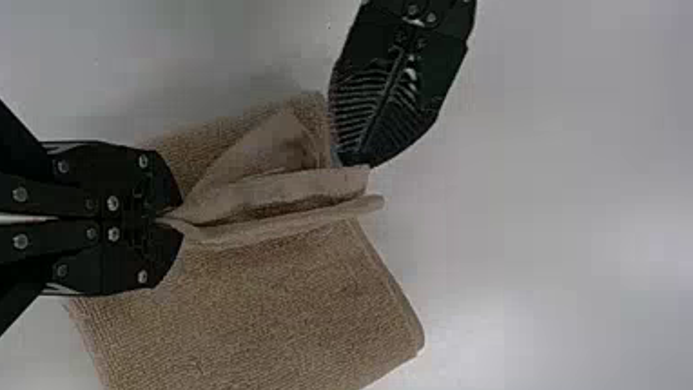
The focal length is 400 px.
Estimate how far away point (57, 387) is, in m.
0.245
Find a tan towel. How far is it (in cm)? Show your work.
Location: (274, 323)
Edge pixels: (80, 331), (365, 240)
Apparent span = sqrt((365 - 80)^2 + (331 - 240)^2) = 299 px
Real span ≈ 18.5 cm
Depth = focal length * real span / apparent span = 400 * 18.5 / 299 = 24.7 cm
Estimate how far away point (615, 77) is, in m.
0.344
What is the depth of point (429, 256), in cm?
31.4
